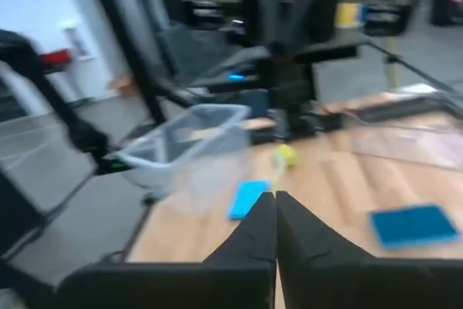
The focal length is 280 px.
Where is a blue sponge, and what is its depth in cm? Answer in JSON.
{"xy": [415, 226], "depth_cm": 41.7}
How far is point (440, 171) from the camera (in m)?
0.518
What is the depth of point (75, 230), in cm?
206.9
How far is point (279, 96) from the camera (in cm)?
70.3
